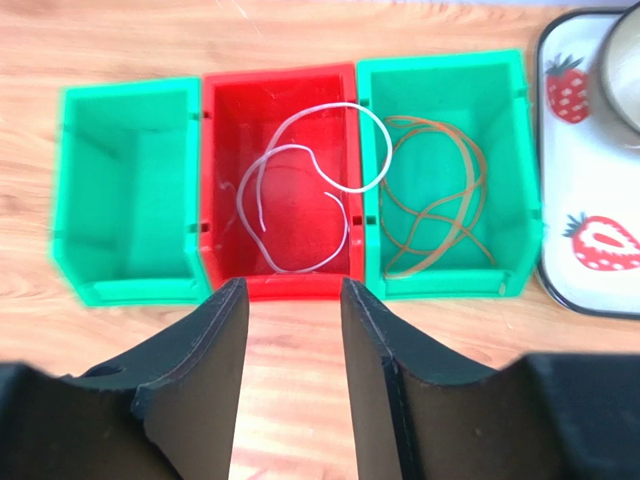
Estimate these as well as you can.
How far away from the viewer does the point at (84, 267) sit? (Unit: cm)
It's roughly 34.7cm from the lens.

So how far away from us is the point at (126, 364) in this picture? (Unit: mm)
I'd estimate 75mm.

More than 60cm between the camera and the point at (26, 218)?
No

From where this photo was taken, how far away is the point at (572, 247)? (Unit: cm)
Close to 36.9cm.

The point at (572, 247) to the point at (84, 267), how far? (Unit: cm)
40.7cm

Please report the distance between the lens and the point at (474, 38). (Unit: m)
Roughly 0.407m from the viewpoint.

